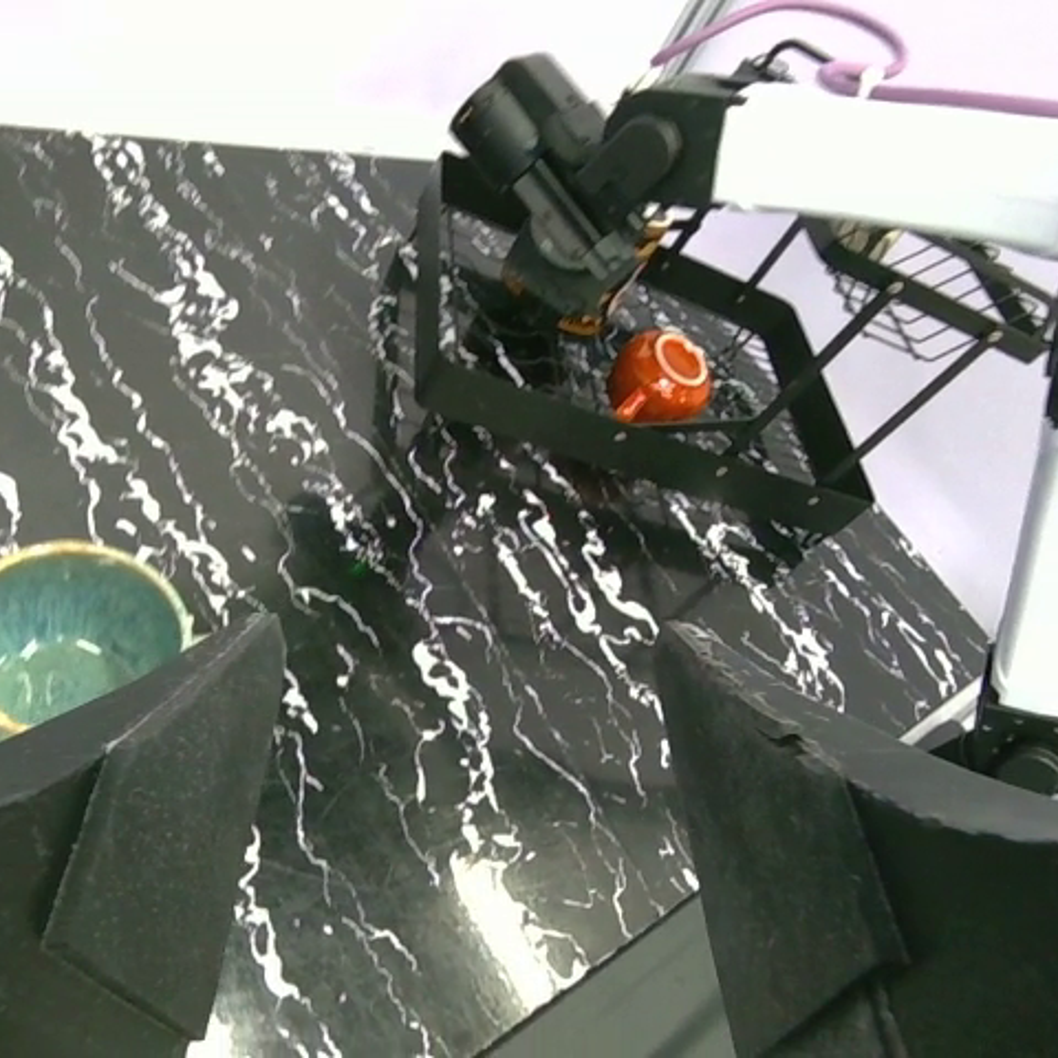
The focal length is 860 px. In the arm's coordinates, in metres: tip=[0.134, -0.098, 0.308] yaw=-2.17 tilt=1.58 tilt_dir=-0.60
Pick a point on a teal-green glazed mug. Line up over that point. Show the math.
Teal-green glazed mug: at (58, 651)
Spot straight below the gripper: (174, 1008)
Error right in the image ≈ -0.090 m
Error up in the image ≈ 0.143 m
Image right, in the arm's axes = (cos(yaw), sin(yaw)) = (cos(-2.17), sin(-2.17)) = (-0.564, -0.826)
Image up, in the arm's axes = (-sin(yaw), cos(yaw)) = (0.826, -0.564)
Move = error right · image right + error up · image up = -0.090 · (-0.564, -0.826) + 0.143 · (0.826, -0.564) = (0.169, -0.006) m
Goal = tip + move = (0.134, -0.098) + (0.169, -0.006) = (0.303, -0.104) m
Length of the move = √(0.169² + (-0.006)²) = 0.169 m
Lined up before moving (within 0.02 m)? 0.169 ≥ 0.02, so no
